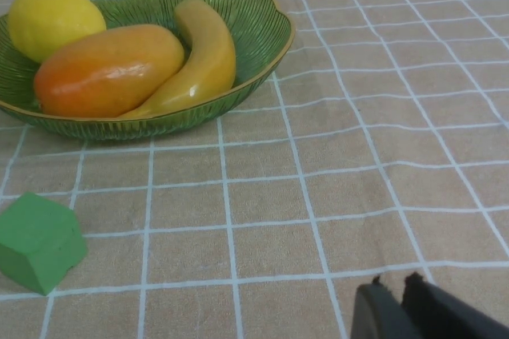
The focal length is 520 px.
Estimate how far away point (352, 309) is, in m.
0.249
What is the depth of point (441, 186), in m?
0.303
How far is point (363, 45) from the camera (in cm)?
43.0
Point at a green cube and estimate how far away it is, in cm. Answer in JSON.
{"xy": [32, 242], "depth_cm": 25.5}
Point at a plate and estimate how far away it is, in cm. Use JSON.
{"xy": [267, 21], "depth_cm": 42.3}
